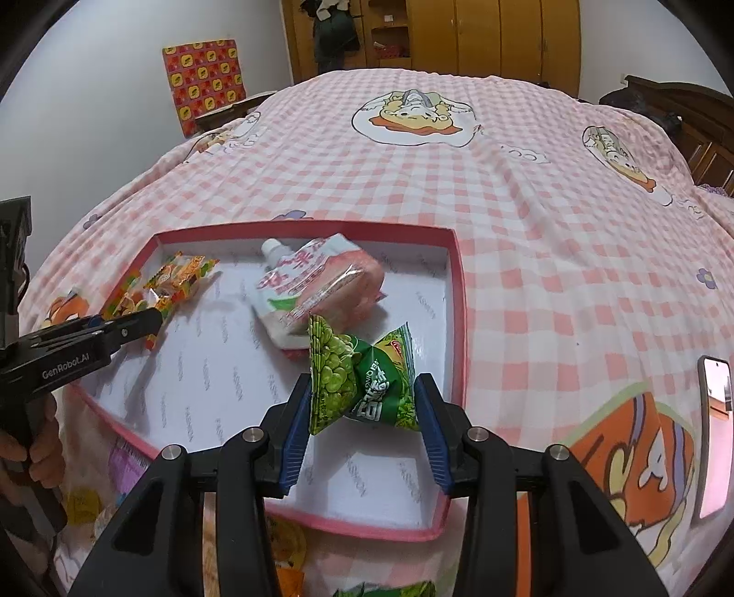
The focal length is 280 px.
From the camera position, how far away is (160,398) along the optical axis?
0.148 meters

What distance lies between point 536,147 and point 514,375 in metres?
0.499

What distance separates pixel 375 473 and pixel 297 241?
0.162 meters

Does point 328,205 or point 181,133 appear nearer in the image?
point 328,205

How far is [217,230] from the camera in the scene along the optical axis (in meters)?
0.207

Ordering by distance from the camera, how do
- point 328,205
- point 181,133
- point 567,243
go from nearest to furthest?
point 567,243, point 328,205, point 181,133

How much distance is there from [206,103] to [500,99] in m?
2.113

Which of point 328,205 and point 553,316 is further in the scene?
point 328,205

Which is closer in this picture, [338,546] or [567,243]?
[338,546]

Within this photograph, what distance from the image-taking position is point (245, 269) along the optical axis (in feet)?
0.686

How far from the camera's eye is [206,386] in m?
0.153

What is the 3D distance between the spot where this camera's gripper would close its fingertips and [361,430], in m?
0.026

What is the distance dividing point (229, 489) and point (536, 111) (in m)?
0.820

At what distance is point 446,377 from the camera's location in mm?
141

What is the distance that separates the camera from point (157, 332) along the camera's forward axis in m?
0.167

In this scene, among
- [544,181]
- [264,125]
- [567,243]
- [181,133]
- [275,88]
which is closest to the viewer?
[567,243]

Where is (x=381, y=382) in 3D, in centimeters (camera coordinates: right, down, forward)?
(0.6, 3.1, 11.7)

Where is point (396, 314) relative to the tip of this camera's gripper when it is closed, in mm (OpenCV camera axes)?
(17, -33, 43)

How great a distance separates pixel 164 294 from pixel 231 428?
0.121 meters

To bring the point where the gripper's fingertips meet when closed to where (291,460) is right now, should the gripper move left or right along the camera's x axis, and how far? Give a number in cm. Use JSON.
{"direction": "left", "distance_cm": 2.4}

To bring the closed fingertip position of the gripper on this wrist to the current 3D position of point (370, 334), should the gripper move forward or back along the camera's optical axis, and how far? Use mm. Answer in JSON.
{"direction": "forward", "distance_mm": 36}

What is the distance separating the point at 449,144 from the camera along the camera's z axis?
39.7 centimetres

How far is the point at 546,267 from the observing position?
0.184 m

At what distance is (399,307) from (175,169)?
2.073 ft

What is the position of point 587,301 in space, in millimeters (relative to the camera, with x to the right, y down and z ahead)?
(147, -4, 147)

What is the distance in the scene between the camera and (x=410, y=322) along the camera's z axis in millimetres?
168

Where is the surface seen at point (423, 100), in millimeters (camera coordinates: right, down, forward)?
(134, -499, 536)
